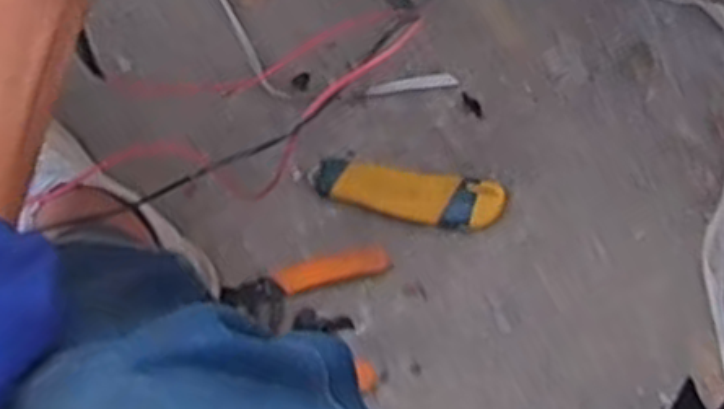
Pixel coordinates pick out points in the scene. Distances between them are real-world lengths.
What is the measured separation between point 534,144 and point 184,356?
0.51m

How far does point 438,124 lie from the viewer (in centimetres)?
85.6

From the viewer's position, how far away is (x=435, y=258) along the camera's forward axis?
2.694 feet

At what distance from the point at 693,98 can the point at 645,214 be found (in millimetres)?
112

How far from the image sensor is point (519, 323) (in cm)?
80.0

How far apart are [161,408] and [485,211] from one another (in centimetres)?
48.7

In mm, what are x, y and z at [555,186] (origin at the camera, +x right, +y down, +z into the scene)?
(156, -14, 824)

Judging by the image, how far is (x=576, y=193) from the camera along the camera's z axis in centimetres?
82.0

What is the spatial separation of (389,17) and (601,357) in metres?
0.34

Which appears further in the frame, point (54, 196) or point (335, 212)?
point (335, 212)

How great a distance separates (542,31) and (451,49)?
0.08 meters

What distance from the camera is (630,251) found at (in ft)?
2.63

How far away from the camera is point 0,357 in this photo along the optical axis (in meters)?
0.37

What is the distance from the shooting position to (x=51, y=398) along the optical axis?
363 mm

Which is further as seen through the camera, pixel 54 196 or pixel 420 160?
pixel 420 160

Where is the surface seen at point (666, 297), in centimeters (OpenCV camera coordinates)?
(23.7, 7.4, 78.9)

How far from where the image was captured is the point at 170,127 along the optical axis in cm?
85.7

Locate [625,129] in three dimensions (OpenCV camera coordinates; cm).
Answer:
(21.7, -6.1, 82.8)

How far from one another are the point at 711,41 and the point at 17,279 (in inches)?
25.04

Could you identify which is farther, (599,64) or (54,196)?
(599,64)

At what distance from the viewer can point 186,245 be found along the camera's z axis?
2.681 feet
